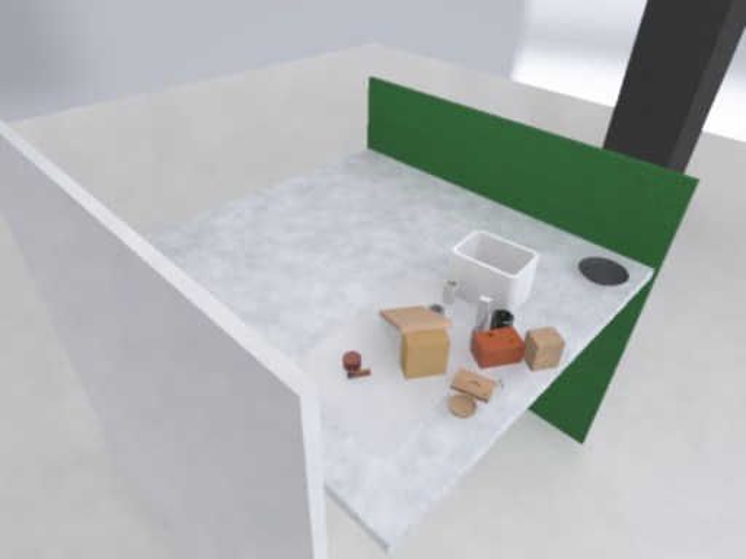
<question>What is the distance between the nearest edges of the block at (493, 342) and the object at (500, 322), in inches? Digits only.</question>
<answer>0.8</answer>
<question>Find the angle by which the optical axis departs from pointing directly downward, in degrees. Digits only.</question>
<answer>53</answer>
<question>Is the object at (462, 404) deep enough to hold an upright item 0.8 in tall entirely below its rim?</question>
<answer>no</answer>
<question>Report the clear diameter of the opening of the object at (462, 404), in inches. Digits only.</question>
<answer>2.0</answer>
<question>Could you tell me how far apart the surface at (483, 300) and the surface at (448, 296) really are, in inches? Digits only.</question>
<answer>4.1</answer>
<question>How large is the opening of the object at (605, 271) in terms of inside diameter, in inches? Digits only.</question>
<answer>5.1</answer>
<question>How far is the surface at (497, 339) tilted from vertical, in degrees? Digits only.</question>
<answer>88</answer>
